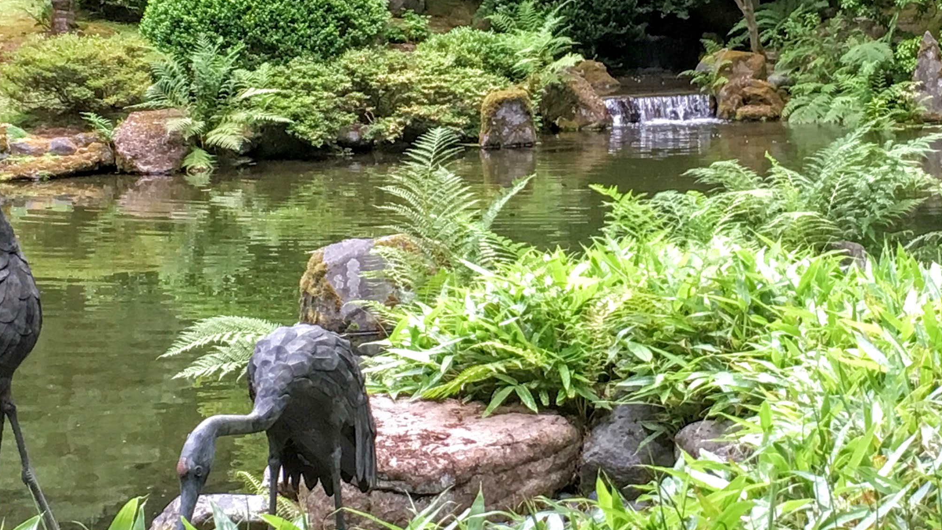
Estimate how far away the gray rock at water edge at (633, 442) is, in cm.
410.9
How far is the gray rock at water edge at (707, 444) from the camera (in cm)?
372.7
